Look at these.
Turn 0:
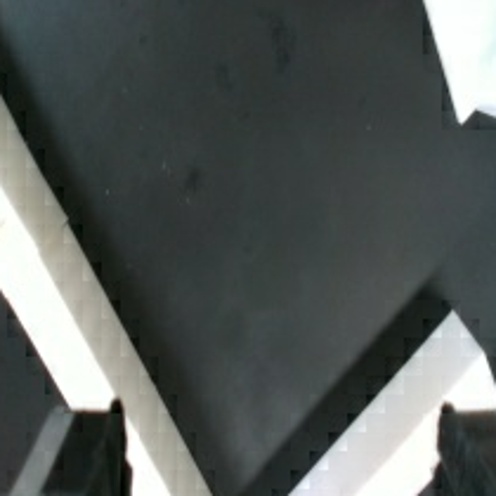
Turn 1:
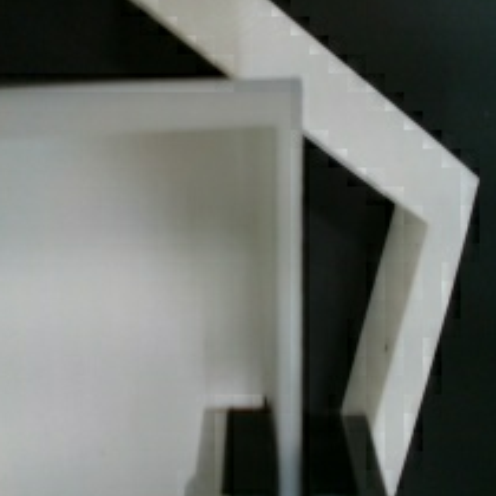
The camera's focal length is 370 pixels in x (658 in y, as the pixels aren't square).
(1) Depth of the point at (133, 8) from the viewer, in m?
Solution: From the viewpoint of this photo, the point at (133, 8) is 0.168 m away.
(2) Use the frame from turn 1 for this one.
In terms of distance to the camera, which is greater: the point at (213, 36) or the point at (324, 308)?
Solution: For the point at (213, 36) versus the point at (324, 308), the deeper object is the point at (324, 308).
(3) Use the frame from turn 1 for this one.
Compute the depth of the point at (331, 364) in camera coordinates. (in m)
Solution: In camera coordinates, the point at (331, 364) has a depth of 0.204 m.
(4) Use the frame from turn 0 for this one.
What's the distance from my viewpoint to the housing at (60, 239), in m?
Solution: The range from the camera to the housing at (60, 239) is 0.187 m.
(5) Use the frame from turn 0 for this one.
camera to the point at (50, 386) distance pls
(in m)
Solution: The distance from the camera to the point at (50, 386) is 0.215 m.
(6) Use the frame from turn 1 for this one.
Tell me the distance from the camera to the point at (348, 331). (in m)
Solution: The point at (348, 331) lies at roughly 0.202 m from the camera.
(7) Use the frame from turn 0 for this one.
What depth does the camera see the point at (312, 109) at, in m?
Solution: The point at (312, 109) is at a depth of 0.191 m.
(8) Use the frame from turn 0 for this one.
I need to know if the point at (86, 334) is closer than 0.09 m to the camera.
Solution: no
